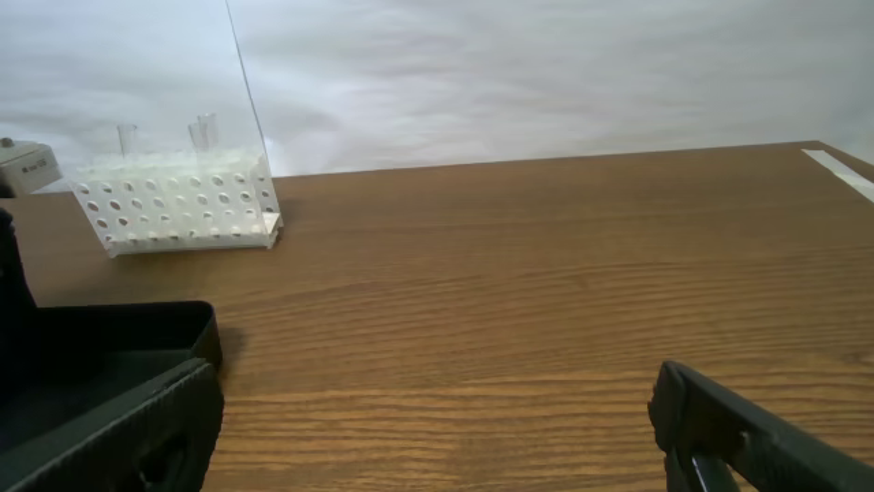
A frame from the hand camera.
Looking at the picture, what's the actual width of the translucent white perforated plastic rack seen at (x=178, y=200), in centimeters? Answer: 9.9 centimeters
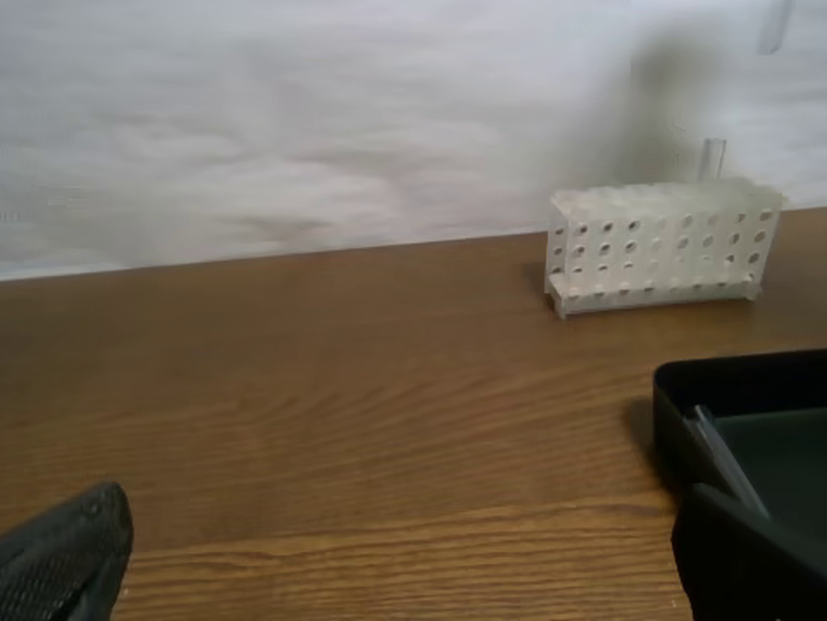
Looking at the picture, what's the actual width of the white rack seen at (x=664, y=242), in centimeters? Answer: 10.1 centimeters
